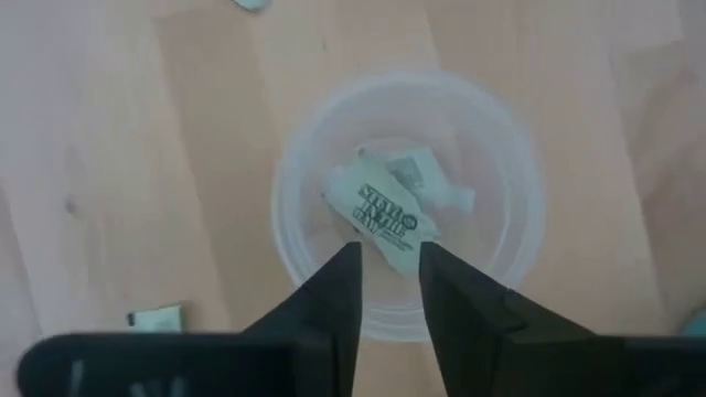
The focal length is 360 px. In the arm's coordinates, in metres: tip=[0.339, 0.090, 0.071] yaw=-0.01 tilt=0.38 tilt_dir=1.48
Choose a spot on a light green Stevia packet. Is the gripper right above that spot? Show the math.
Light green Stevia packet: at (366, 194)
Spot straight below the gripper: (368, 237)
Gap right in the picture ≈ -0.001 m
Gap up in the picture ≈ 0.021 m
Picture right, in the arm's axes = (cos(yaw), sin(yaw)) = (cos(-0.01), sin(-0.01)) = (1.000, -0.010)
Picture up, in the arm's axes = (-sin(yaw), cos(yaw)) = (0.010, 1.000)
Move = gap right × picture right + gap up × picture up = -0.001 × (1.000, -0.010) + 0.021 × (0.010, 1.000) = (-0.001, 0.021) m
Target = tip + move = (0.339, 0.090) + (-0.001, 0.021) = (0.338, 0.111) m
Length of the move = √((-0.001)² + 0.021²) = 0.021 m
Lined up (within 0.02 m)? 0.021 ≥ 0.02, so no
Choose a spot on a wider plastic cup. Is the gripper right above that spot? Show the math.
Wider plastic cup: at (398, 121)
Spot straight below the gripper: (368, 237)
Gap right in the picture ≈ 0.016 m
Gap up in the picture ≈ 0.060 m
Picture right, in the arm's axes = (cos(yaw), sin(yaw)) = (cos(-0.01), sin(-0.01)) = (1.000, -0.010)
Picture up, in the arm's axes = (-sin(yaw), cos(yaw)) = (0.010, 1.000)
Move = gap right × picture right + gap up × picture up = 0.016 × (1.000, -0.010) + 0.060 × (0.010, 1.000) = (0.017, 0.060) m
Target = tip + move = (0.339, 0.090) + (0.017, 0.060) = (0.356, 0.150) m
Length of the move = √(0.017² + 0.060²) = 0.062 m
Lined up (within 0.02 m)? 0.062 ≥ 0.02, so no
